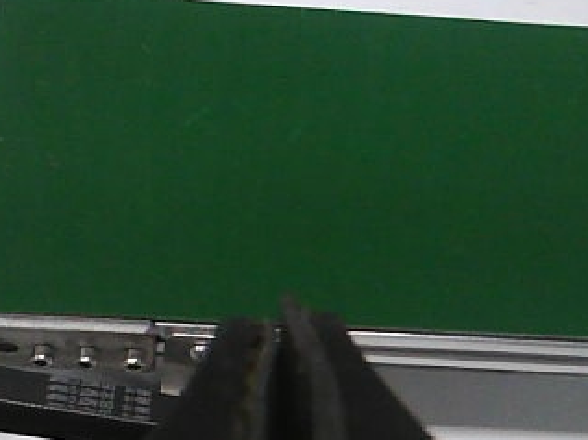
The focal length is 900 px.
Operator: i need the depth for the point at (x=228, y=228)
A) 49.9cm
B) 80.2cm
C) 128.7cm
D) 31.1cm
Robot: D)
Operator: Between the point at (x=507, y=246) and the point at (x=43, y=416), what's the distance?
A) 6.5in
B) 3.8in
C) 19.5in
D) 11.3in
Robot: A)
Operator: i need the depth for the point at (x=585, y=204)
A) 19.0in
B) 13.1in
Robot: B)
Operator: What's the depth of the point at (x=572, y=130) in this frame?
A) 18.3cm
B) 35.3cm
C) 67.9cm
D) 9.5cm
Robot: B)
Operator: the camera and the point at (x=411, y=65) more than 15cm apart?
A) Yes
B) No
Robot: A)
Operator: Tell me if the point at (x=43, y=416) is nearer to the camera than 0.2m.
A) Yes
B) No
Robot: B)
